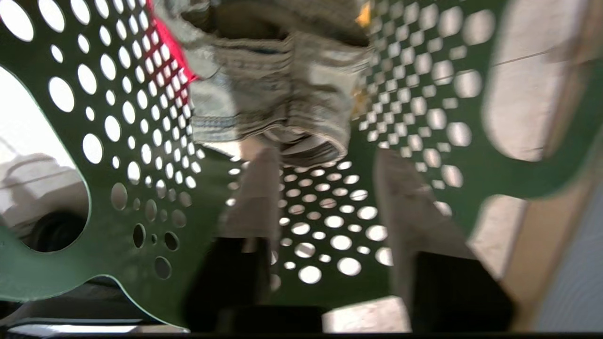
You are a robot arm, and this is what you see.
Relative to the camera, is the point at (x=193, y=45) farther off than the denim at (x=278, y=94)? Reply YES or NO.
NO
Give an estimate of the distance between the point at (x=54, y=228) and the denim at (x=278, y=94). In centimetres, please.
approx. 47.0 centimetres
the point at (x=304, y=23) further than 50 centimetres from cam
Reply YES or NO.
NO
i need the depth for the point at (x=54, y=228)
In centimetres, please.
approx. 50.9 centimetres
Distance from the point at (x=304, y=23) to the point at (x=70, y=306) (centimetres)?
approx. 41.6 centimetres
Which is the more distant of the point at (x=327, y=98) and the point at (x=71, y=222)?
the point at (x=71, y=222)
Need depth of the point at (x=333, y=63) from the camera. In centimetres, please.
approx. 31.9 centimetres
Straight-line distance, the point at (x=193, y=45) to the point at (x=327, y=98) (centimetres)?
approx. 14.7 centimetres
